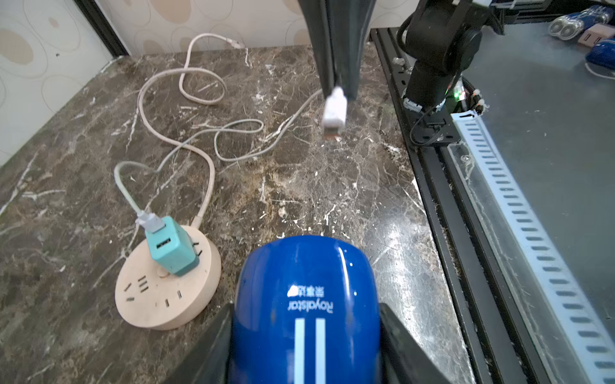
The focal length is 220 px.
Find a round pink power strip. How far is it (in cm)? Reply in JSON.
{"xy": [161, 300], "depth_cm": 21.7}
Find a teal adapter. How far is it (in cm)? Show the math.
Position in the image: (169, 242)
Endpoints: (157, 230), (189, 270)
Span in pixels = √((189 - 157)² + (270 - 230)²) = 51 px
Real span ≈ 5.0 cm
Depth = focal length × real span / span in pixels = 220 × 5.0 / 51 = 21.6 cm
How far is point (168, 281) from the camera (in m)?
0.227
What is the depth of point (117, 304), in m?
0.217
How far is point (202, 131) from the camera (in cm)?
39.6
